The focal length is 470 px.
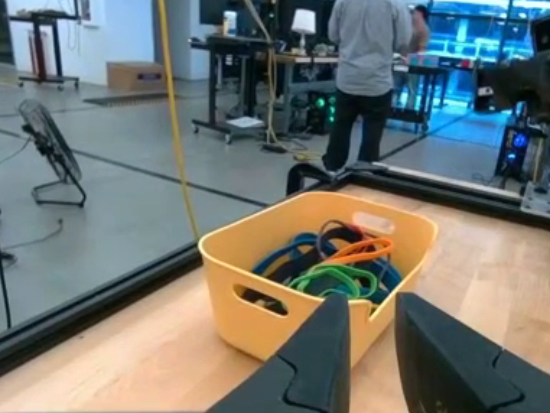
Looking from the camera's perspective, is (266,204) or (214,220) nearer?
(214,220)

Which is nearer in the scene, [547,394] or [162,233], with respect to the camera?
[547,394]

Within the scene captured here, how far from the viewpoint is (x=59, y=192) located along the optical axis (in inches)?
119.05

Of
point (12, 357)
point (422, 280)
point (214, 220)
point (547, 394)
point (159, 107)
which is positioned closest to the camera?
point (547, 394)

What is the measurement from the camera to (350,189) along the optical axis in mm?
764

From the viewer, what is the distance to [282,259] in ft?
1.478

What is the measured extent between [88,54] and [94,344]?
644.3cm

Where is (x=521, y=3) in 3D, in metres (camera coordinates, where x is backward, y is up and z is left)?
(-4.256, 1.926, -2.338)

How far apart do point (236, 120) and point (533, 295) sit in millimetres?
4486

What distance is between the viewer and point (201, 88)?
576.7 cm

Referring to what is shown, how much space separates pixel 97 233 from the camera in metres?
2.539

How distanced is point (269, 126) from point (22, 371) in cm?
434.2

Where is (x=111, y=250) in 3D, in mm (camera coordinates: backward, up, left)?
(-2372, -218, 788)

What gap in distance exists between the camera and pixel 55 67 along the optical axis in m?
6.194

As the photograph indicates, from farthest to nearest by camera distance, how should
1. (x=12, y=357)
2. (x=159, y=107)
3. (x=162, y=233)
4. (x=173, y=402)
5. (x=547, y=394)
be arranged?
(x=159, y=107) → (x=162, y=233) → (x=12, y=357) → (x=173, y=402) → (x=547, y=394)

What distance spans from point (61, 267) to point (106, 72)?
4.512 metres

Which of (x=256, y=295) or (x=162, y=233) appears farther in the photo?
(x=162, y=233)

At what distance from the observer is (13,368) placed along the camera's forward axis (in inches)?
13.19

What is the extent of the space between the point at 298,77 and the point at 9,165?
109.00 inches

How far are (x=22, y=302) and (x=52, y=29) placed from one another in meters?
5.033

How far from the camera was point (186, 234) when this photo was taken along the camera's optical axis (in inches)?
101.69

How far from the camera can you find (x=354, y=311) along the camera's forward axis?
11.55 inches

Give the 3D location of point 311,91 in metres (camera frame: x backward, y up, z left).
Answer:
(-4.950, 1.200, -0.391)
